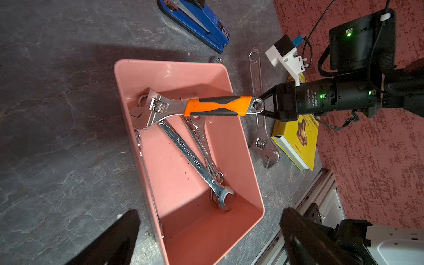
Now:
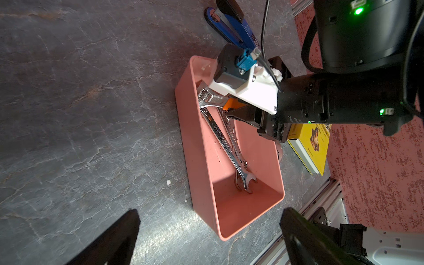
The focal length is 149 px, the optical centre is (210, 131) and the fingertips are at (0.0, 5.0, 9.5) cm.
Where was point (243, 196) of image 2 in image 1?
[220, 215]
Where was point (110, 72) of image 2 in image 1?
[19, 89]
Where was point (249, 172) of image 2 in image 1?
[225, 186]
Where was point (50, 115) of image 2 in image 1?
out of view
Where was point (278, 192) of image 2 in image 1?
[257, 207]
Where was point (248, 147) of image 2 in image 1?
[222, 156]
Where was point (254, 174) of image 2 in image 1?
[231, 188]
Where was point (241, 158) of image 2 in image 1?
[215, 170]
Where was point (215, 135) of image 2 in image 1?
[179, 150]
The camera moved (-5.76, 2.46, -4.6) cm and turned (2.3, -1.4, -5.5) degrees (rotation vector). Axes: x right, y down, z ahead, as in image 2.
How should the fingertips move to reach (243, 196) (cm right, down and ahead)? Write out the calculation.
Same point in image 1: (220, 215)
Lens distortion: small
Without the rotation = (220, 215) rotated by (-2.3, 1.4, 5.5) degrees = (215, 224)
Shift in x = 215 - 243 = -28 px
Pixels from centre = 215 - 210 = 5 px
Depth = (focal length · move right - pixels from centre · move ahead) / shift = (149 · (-5.76) - 5 · (-4.6)) / (-28) = (-858.24 - (-23)) / (-28) = -835.24 / (-28) = 29.8 cm
Right of the camera ≈ 6.5 cm
Down from the camera ≈ 12.3 cm
Offset = (right, down, depth) - fingertips = (6.5, 12.3, 29.8) - (0.0, 5.0, 9.5) = (6.5, 7.3, 20.3) cm
Is that point where the fingertips would close? no
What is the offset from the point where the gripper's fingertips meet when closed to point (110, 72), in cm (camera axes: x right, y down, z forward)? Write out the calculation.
Same point in image 1: (19, 89)
Lens distortion: small
Without the rotation = (19, 89) rotated by (-2.3, 1.4, 5.5) degrees = (35, 79)
Shift in x = 35 - 110 = -75 px
Pixels from centre = 35 - 210 = -175 px
Depth = (focal length · move right - pixels from centre · move ahead) / shift = (149 · (-5.76) - (-175) · (-4.6)) / (-75) = (-858.24 - 805) / (-75) = -1663.24 / (-75) = 22.2 cm
Right of the camera ≈ -15.0 cm
Down from the camera ≈ -8.2 cm
Offset = (right, down, depth) - fingertips = (-15.0, -8.2, 22.2) - (0.0, 5.0, 9.5) = (-15.0, -13.2, 12.7) cm
Is that point where the fingertips would close? no
